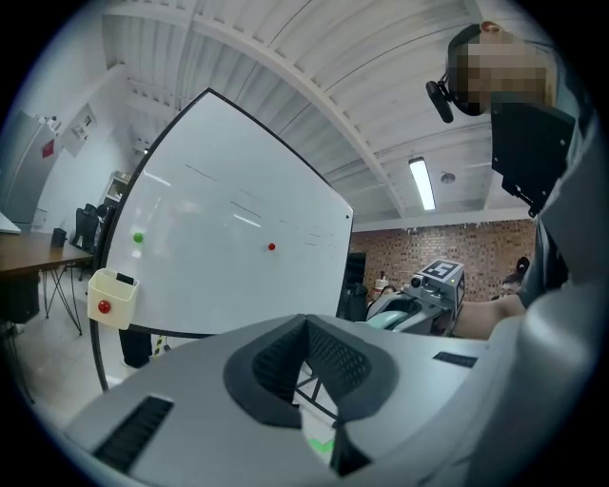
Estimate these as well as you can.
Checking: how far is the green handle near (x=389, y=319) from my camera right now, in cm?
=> Depth: 17.2 cm.
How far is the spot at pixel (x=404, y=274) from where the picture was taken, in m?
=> It's 2.984 m away.
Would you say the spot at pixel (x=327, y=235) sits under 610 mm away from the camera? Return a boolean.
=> False
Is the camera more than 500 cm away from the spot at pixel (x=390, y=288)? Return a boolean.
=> False
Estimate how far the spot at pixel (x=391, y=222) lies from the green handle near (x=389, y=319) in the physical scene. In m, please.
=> Roughly 4.161 m.
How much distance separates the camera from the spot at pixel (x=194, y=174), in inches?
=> About 17.7 in from the camera.
